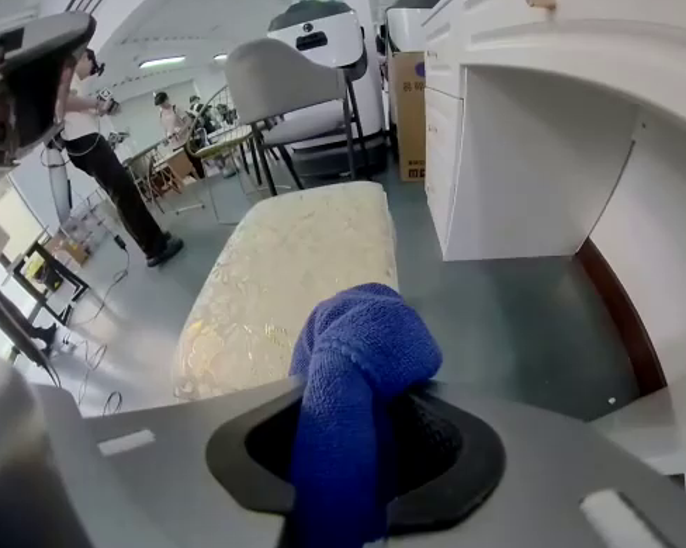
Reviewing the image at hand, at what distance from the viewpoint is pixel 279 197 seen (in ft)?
1.18

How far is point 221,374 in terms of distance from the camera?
17.1 centimetres

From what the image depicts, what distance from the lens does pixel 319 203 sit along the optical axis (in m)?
0.31

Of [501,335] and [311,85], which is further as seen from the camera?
[311,85]

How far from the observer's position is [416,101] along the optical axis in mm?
809

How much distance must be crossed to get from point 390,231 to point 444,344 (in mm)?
437

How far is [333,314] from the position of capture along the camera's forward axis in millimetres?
98

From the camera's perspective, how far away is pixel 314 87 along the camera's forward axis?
23.55 inches

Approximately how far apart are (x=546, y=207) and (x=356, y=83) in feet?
3.76

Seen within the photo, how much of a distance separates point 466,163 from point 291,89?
0.62 metres

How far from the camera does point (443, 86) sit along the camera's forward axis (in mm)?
409

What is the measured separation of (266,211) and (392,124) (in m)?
1.43

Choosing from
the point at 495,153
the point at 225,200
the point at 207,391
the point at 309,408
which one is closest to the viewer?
the point at 309,408

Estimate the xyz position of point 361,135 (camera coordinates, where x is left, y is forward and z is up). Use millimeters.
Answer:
(-88, 954, 700)

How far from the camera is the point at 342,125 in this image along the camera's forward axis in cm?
80.6

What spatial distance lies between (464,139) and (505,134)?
0.338ft

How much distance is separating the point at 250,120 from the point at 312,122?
253 millimetres

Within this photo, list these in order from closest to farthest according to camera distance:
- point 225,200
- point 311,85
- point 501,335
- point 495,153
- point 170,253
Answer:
point 495,153, point 501,335, point 311,85, point 170,253, point 225,200

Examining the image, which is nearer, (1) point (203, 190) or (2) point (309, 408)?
(2) point (309, 408)

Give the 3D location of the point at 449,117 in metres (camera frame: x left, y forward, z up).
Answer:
(-0.263, 0.424, 0.398)

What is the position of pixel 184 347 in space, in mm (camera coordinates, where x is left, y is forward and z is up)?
(172, 198, -80)

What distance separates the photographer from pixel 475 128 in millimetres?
373
